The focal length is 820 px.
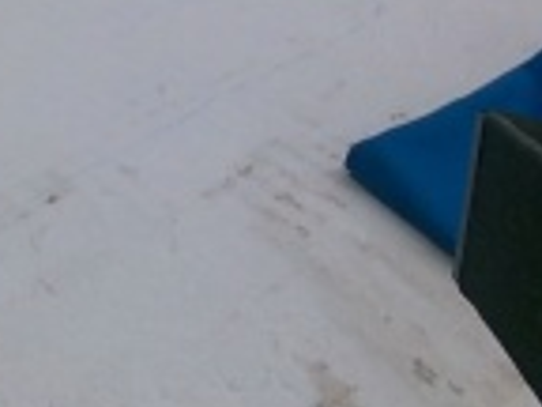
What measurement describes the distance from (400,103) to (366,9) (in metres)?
0.089

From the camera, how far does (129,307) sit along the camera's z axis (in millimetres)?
259

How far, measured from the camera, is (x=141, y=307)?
260 mm

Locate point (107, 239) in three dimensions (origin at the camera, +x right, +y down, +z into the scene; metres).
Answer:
(-0.057, 0.012, 0.281)

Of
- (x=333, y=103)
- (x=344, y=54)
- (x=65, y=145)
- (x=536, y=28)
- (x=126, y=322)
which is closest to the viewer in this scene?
(x=126, y=322)

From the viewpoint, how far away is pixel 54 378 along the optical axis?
0.234 meters

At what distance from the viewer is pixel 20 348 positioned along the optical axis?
9.44 inches

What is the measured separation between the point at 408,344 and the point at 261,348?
1.83 inches

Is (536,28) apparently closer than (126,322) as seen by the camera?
No

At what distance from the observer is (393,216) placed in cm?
31.3

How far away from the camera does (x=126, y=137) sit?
32.5 centimetres

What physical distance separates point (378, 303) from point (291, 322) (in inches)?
1.22

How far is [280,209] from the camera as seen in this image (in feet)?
1.006

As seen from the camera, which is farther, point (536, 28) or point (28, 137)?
point (536, 28)

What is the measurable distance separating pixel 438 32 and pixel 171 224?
0.211 m

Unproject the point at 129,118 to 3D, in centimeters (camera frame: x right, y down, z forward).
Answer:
(-5.9, -3.5, 33.4)

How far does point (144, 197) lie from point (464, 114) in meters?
0.142

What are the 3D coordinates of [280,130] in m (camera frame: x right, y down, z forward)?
(0.003, -0.031, 0.345)

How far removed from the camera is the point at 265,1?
0.434 metres

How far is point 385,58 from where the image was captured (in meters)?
0.404

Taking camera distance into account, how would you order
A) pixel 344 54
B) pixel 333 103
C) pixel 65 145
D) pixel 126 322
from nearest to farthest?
1. pixel 126 322
2. pixel 65 145
3. pixel 333 103
4. pixel 344 54

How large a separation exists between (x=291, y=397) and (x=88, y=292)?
72 mm

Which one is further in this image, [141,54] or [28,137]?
[141,54]
